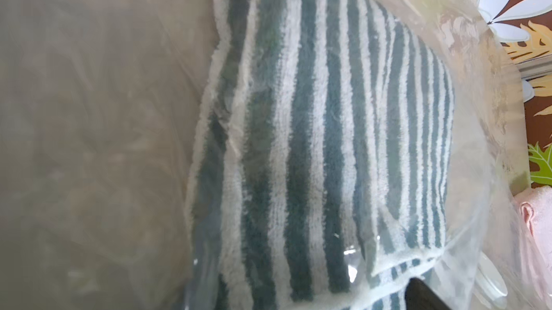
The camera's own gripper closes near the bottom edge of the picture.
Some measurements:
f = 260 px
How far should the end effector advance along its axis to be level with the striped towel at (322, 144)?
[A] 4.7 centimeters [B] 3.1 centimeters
B
